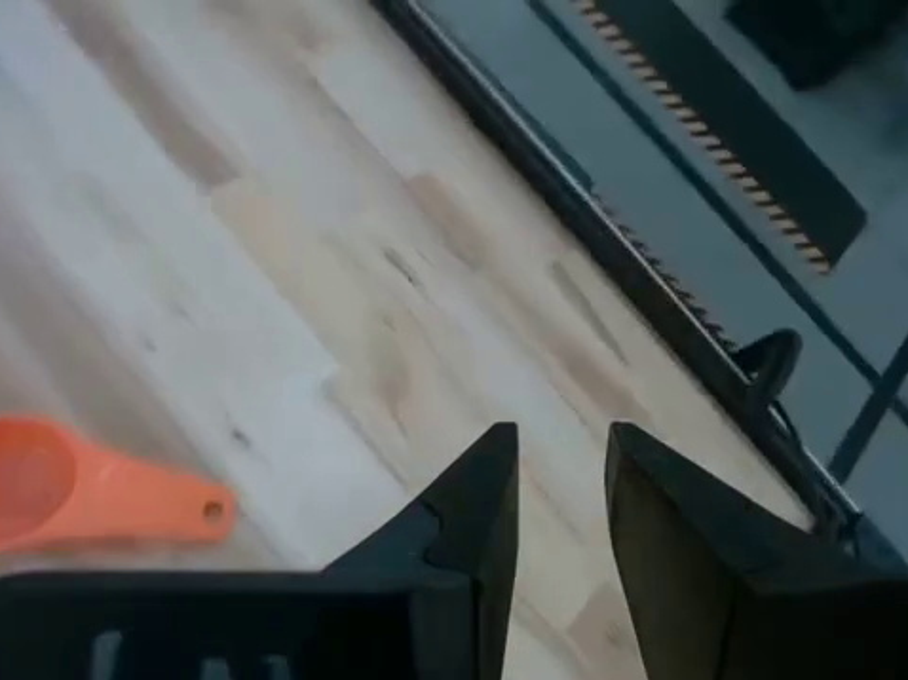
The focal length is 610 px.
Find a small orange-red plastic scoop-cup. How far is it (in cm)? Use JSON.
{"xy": [16, 487], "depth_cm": 29.1}
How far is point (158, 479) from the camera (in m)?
0.308
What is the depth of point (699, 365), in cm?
50.1
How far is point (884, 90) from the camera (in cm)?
289.7
